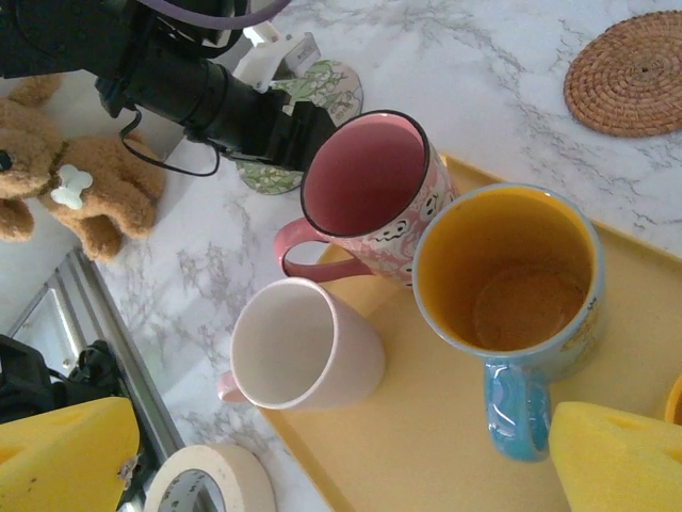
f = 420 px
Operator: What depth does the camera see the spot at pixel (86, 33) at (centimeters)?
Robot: Approximately 25.1 centimeters.
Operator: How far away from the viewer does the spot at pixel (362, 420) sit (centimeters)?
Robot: Roughly 31.8 centimeters from the viewpoint.
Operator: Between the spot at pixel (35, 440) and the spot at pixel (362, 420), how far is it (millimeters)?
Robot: ~273 millimeters
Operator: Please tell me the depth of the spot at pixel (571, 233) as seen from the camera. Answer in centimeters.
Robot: It's 20.0 centimeters away.
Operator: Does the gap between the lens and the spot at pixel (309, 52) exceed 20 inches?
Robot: No
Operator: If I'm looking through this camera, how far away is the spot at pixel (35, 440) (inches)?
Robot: Its depth is about 2.8 inches.
